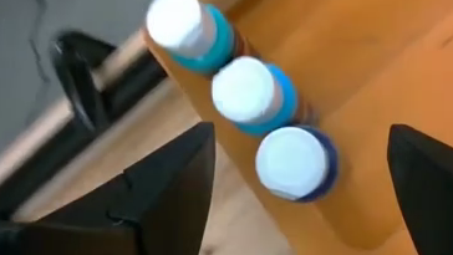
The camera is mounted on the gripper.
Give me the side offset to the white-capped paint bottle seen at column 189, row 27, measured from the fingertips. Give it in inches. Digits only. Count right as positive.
-1.7
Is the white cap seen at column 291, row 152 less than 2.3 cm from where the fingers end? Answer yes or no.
no
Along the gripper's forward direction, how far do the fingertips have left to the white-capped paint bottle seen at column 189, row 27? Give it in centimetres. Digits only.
7.6
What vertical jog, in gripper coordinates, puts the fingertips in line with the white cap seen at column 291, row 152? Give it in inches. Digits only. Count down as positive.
0.8
